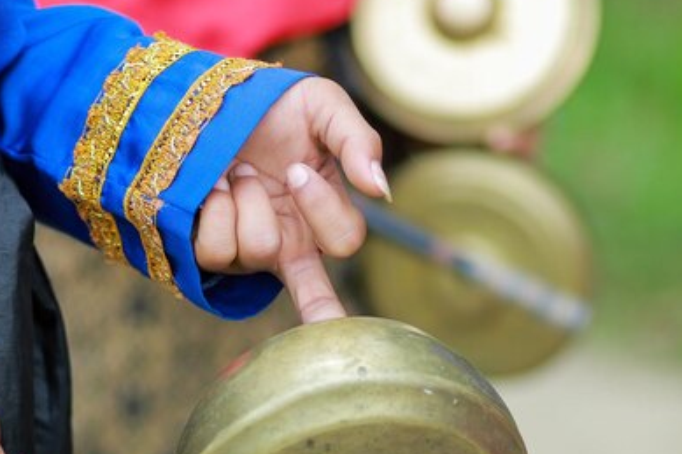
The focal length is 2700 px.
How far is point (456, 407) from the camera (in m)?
1.236
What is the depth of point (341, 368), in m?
1.224
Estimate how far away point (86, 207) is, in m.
1.381
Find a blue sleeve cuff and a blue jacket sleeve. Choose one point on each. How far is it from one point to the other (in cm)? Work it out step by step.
Blue sleeve cuff: pixel (200, 186), depth ≈ 133.4 cm
Blue jacket sleeve: pixel (128, 139), depth ≈ 135.4 cm
Gap across the image ≈ 4.5 cm
Depth gap = 135.4 − 133.4 = 2.0 cm
Distance = √(gap across the image² + depth gap²) = √(4.5² + 2.0²) = 4.9 cm
